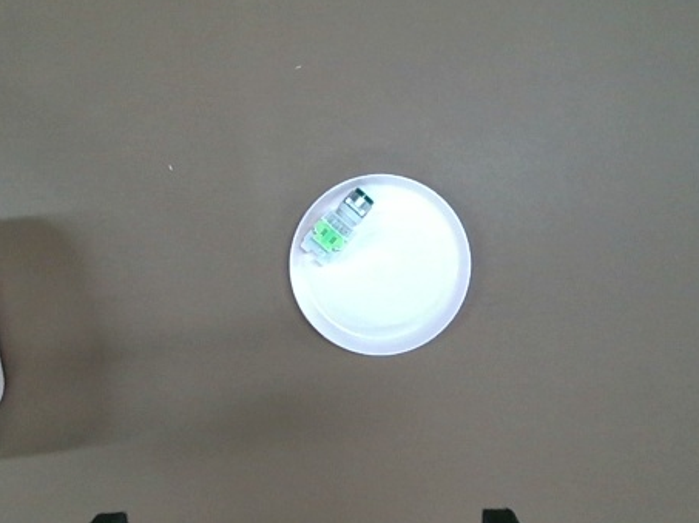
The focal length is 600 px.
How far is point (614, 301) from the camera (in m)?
0.62
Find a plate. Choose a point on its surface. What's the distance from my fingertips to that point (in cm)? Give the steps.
Where the fingertips would meet: pixel (306, 522), depth ≈ 16.4 cm
Plate: pixel (392, 290), depth ≈ 62.1 cm
Forward = object depth - fingertip depth = 62.1 - 16.4 = 45.7 cm
Right of the fingertips ≈ 5.9 cm
Down from the fingertips ≈ -7.4 cm
Distance = √(forward² + right² + down²) = √(45.7² + 5.9² + (-7.4)²) = 46.7 cm
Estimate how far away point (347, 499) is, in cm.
65.2
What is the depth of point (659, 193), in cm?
60.6
